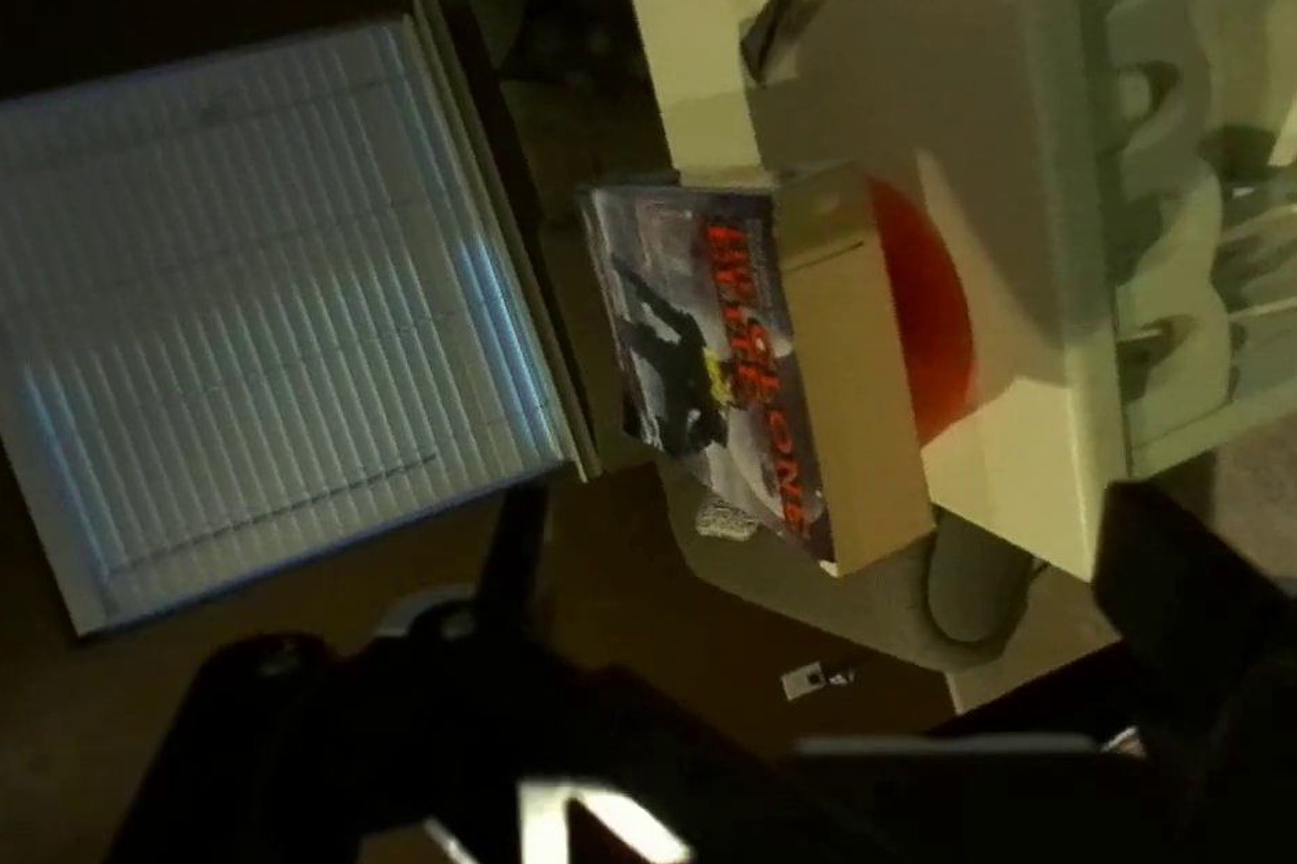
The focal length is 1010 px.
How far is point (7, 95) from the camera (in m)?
2.219
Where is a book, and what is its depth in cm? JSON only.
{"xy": [762, 369], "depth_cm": 28.3}
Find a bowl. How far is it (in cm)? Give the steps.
Location: (930, 319)
Edges: (909, 201), (953, 423)
Size in pixels = √((953 − 909)² + (423 − 201)²) = 226 px
True size ≈ 7.4 cm
Depth = focal length × true size ÷ size in pixels = 1010 × 7.4 ÷ 226 = 33.1 cm
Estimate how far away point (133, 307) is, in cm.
229.8
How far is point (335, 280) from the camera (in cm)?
242.1
